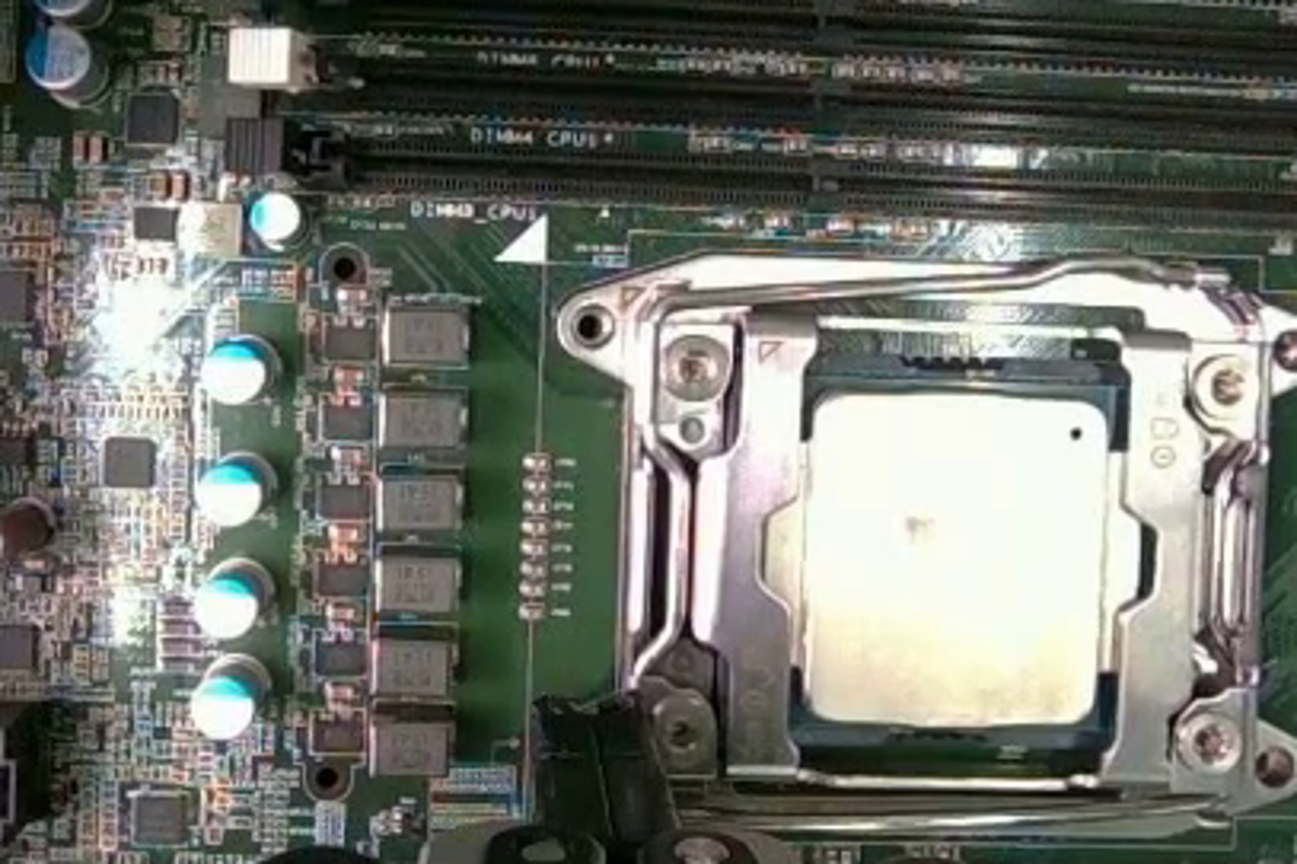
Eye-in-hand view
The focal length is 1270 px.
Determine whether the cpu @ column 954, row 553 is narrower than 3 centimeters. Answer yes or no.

no

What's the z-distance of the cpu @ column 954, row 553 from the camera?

16.2 centimeters

